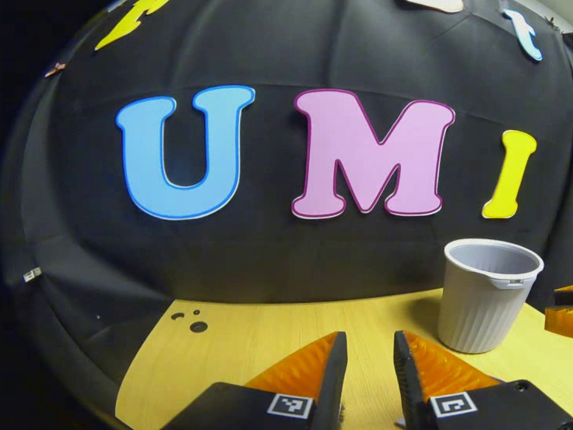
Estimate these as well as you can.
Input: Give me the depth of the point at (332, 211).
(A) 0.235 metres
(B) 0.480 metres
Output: B
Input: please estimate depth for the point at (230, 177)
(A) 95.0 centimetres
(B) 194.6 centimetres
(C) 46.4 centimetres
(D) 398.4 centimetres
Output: C
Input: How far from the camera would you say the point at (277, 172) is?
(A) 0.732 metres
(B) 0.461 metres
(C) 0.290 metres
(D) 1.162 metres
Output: B
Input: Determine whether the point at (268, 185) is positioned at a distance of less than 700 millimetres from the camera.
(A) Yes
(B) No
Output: A
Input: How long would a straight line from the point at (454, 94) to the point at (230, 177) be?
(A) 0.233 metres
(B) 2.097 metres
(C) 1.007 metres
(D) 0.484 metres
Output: D
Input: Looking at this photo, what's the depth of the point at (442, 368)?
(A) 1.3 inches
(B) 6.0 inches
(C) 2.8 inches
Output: C
